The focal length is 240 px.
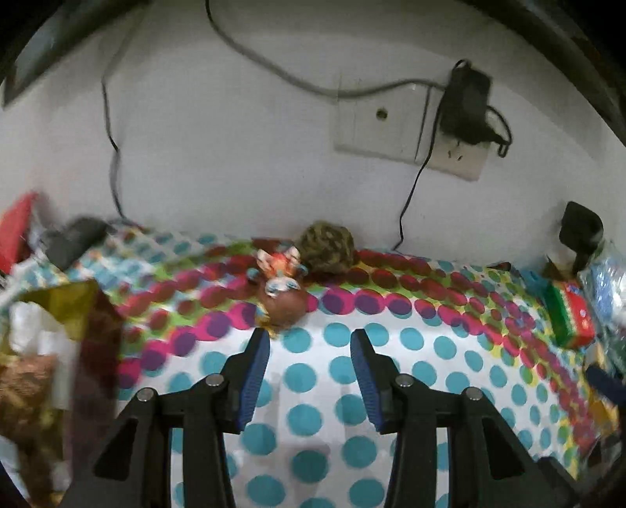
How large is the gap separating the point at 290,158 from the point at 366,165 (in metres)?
0.078

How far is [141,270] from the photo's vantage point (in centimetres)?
23.0

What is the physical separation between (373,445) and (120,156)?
1.347 feet

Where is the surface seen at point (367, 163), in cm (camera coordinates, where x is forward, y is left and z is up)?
(22.2, -5.9, 10.7)

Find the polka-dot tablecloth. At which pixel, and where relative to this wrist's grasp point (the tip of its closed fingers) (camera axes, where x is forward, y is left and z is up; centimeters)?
[430,375], offset (3.6, -10.1, -5.3)

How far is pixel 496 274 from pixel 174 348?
40.4 centimetres

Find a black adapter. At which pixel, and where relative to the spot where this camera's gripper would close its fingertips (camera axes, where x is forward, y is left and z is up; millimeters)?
(468, 102), offset (-7, -127, 168)

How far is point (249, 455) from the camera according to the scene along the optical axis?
0.386 ft

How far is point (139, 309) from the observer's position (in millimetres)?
192

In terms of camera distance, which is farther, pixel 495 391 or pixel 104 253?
pixel 104 253

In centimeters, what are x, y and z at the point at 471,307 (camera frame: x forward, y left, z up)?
(22.3, -18.2, -4.3)

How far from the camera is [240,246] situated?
0.898 ft

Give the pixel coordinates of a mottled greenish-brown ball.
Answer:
(328, 250)

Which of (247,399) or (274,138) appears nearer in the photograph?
(247,399)

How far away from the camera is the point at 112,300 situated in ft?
0.633

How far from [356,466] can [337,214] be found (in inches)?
9.55

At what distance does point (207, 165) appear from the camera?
233 millimetres

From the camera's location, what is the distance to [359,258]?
273 millimetres

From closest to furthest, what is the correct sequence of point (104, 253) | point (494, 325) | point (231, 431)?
1. point (231, 431)
2. point (494, 325)
3. point (104, 253)

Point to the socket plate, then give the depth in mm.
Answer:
[391,125], 188 mm

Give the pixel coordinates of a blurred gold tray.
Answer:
(74, 309)

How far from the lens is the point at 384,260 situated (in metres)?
0.273
